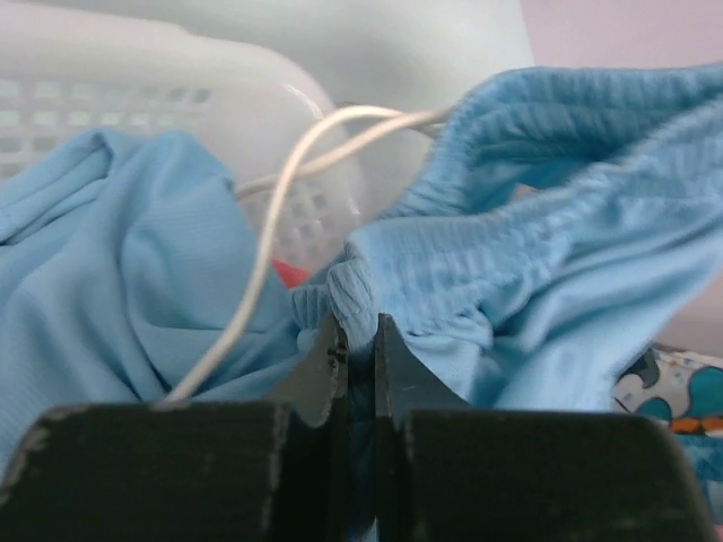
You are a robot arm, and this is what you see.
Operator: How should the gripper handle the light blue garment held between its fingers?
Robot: The gripper should keep a firm hold on the gathered fabric and lift it slowly so that it does not snag on the nearby pale cord.
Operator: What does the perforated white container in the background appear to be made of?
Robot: The perforated white container appears to be made of plastic.
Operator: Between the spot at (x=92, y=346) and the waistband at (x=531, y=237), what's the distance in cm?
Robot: approx. 15.8 centimeters
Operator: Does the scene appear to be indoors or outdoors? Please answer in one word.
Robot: Indoors
